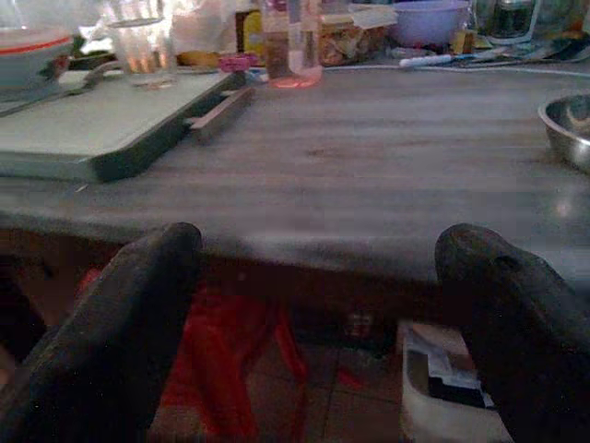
> Can you tell if the surface at [391, 254] is more than 10 centimeters away from the camera? Answer yes or no.
yes
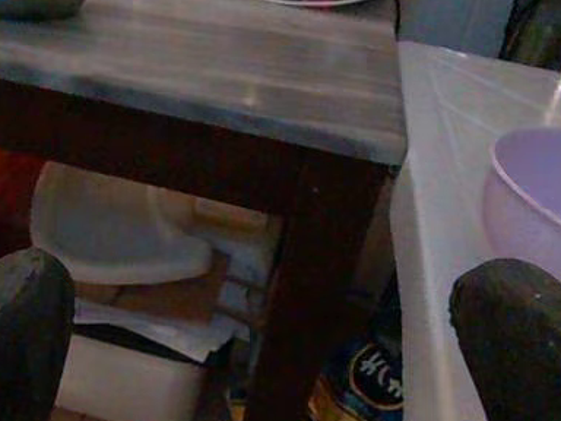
> Can you tell if the surface at [479, 129] is more than 70 centimeters away from the camera? Answer yes or no.
no
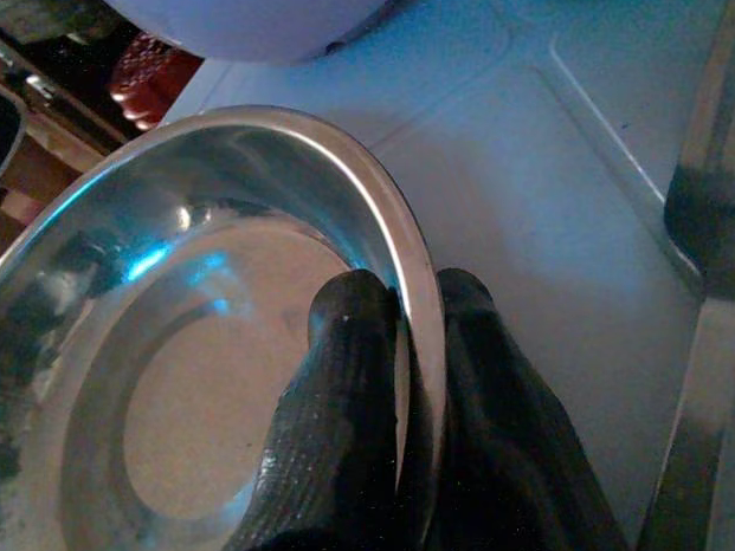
> Can you tell if the surface at [436, 137] is more than 20 centimeters away from the camera? Answer yes or no.
no
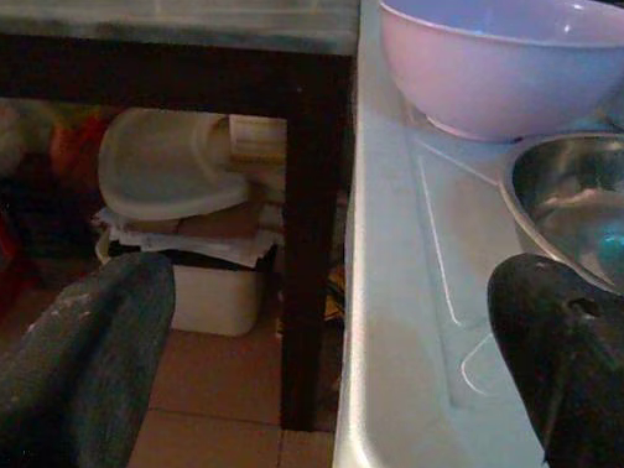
> Can you tell if the surface at [145, 286] is more than 3.5 centimeters away from the camera? Answer yes or no.
yes
